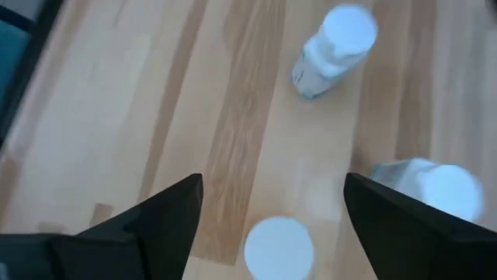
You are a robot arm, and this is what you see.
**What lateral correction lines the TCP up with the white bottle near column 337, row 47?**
4.9 cm right

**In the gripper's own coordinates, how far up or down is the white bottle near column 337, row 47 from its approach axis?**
5.5 cm up

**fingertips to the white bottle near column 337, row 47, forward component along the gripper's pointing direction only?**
approx. 9.3 cm

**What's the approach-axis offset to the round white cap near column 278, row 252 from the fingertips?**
approx. 3.0 cm

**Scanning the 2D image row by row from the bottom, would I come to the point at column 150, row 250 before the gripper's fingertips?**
yes

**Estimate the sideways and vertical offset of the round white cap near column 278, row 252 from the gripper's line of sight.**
0.6 cm right; 6.6 cm down

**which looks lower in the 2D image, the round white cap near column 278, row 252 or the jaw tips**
the round white cap near column 278, row 252

